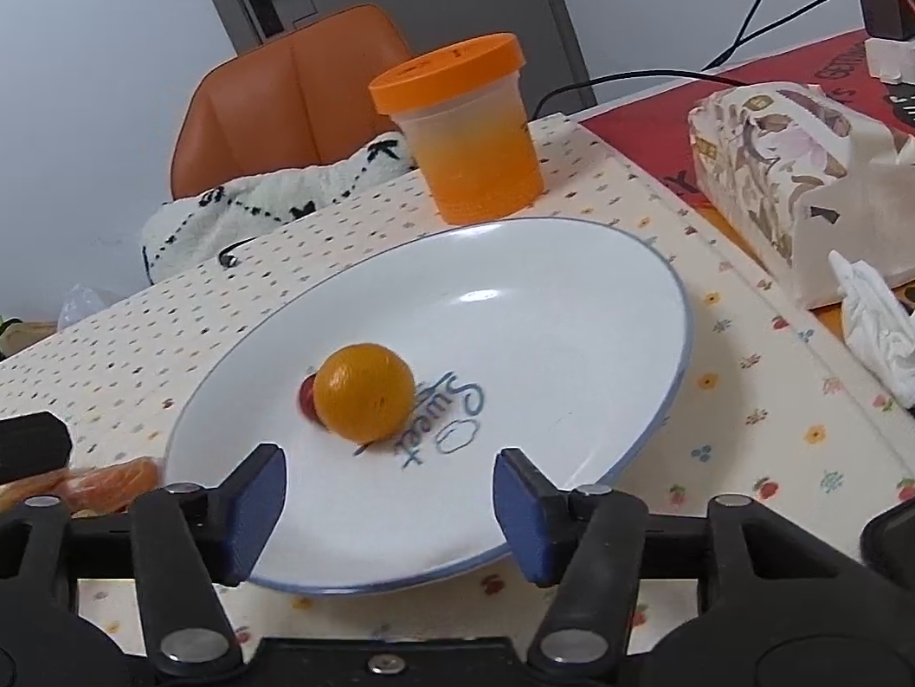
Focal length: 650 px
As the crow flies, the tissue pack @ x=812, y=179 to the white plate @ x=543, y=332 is 0.13 m.
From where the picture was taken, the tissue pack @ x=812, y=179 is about 0.20 m away.
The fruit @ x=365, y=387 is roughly 0.04 m across.
